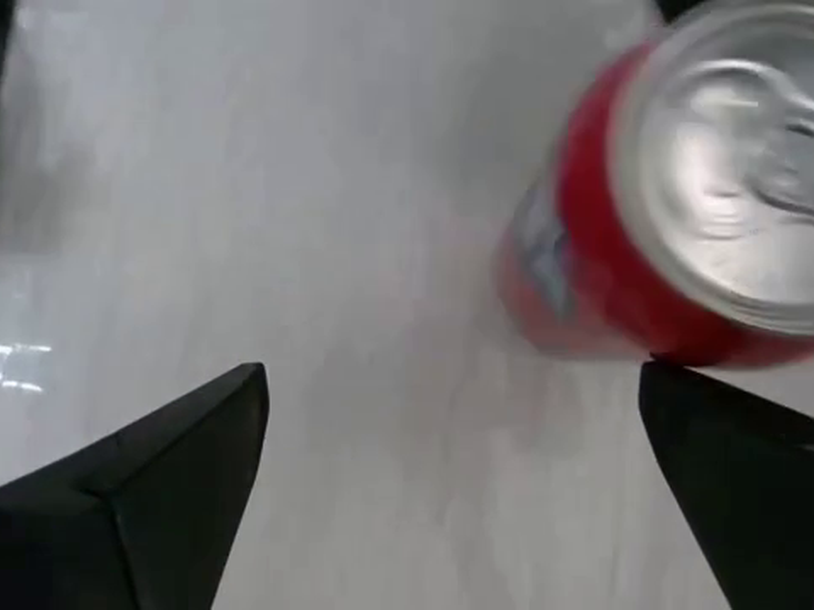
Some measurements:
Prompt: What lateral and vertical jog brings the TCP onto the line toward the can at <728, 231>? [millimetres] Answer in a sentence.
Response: The move is 37 millimetres right and 38 millimetres up.

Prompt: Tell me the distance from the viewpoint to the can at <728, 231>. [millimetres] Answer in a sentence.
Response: The camera is 80 millimetres from the can at <728, 231>.

